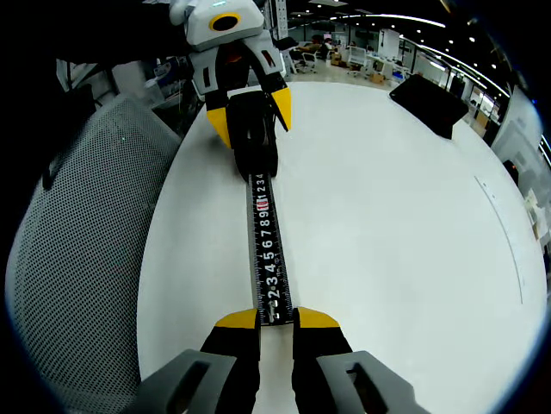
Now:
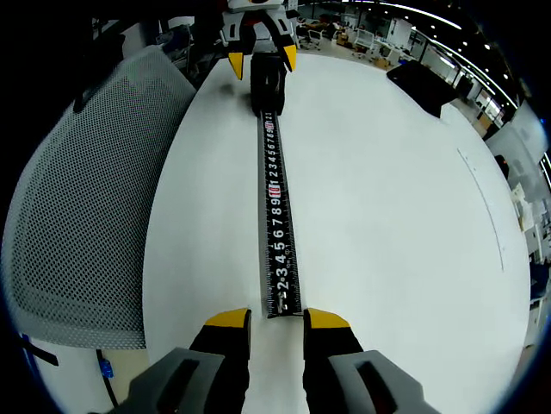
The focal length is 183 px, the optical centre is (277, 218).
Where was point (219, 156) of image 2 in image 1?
[201, 243]
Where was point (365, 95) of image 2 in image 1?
[371, 127]
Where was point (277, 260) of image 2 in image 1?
moved
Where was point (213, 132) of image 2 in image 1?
[194, 205]
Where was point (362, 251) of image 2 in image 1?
hidden
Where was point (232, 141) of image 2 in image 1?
[214, 221]
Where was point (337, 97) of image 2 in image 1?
[340, 135]
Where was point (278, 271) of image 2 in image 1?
moved
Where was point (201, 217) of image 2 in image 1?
[188, 323]
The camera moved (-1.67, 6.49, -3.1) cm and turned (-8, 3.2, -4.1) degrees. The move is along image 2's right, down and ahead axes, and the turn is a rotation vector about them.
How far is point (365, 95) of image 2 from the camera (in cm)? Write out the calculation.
Match in image 1: (371, 127)
Lens distortion: too large to triangulate
Depth by eye ≈ 26.9 cm
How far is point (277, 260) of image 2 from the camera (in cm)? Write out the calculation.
Match in image 1: it moved, so can't triangulate
Depth by eye ≈ 14.0 cm
